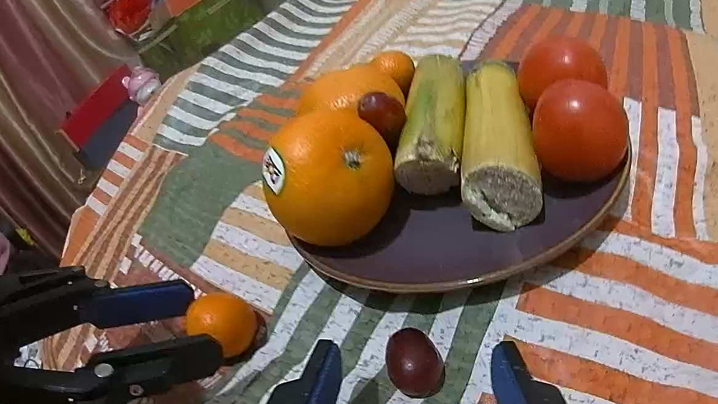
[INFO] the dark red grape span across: 2.0 cm
